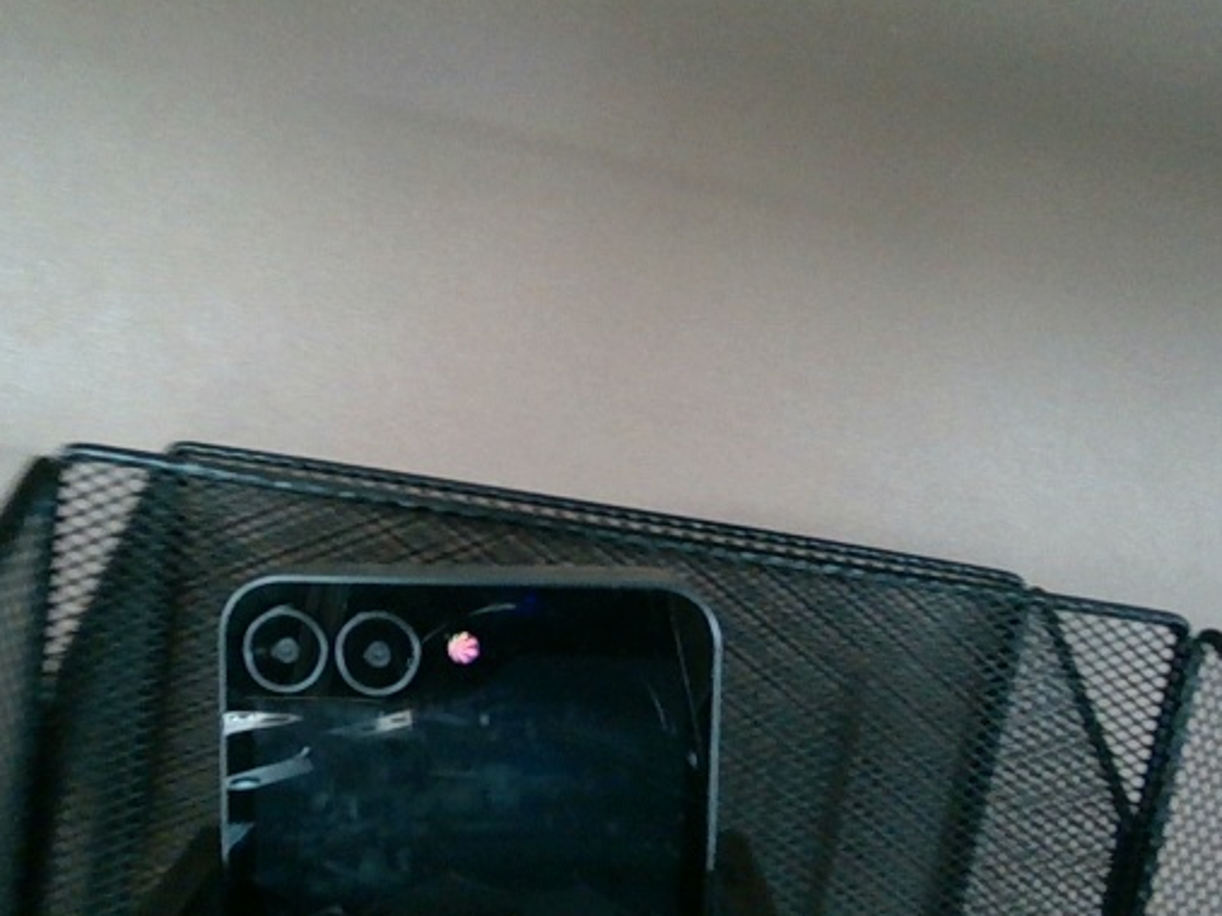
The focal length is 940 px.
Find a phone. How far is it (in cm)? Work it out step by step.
Pixel: (468, 767)
Opposite edges: (225, 835), (714, 835)
Span in the image = 714 - 225 = 489 px
Physical span ≈ 7.4 cm
Depth = focal length * physical span / span in the image = 940 * 7.4 / 489 = 14.2 cm
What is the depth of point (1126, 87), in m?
0.264
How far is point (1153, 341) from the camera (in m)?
0.272
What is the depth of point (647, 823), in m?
0.141
